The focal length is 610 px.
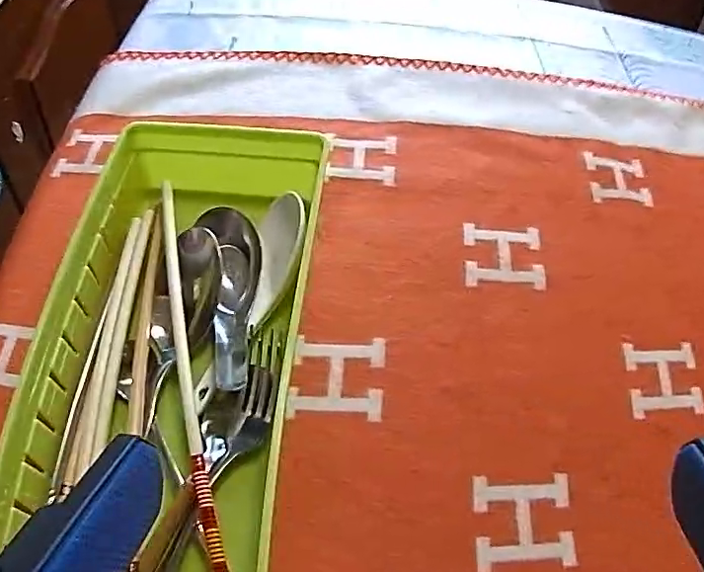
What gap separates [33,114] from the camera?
0.489 metres

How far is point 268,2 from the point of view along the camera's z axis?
18.48 inches

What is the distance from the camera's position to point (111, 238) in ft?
0.956

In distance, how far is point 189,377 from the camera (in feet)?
0.822

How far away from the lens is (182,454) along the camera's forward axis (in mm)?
247

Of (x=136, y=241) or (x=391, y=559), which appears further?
(x=136, y=241)

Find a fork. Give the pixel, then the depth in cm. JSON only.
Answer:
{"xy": [256, 391], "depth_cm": 25.7}

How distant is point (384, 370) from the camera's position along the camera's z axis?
27.8 centimetres

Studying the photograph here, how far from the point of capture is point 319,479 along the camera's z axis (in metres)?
0.248

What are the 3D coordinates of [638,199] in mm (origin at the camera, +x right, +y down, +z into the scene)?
(180, -55, 352)

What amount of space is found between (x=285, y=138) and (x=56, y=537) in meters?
0.255

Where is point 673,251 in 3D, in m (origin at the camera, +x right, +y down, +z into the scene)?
(0.192, -0.020, 0.328)

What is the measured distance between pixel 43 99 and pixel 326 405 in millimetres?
433

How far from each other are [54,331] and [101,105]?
0.655 feet

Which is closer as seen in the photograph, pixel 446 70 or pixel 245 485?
pixel 245 485

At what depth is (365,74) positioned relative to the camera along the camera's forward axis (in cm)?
40.6

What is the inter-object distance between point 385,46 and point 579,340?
10.48 inches

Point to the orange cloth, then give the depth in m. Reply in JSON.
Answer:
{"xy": [611, 391], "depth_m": 0.275}

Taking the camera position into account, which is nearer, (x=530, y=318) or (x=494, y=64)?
(x=530, y=318)
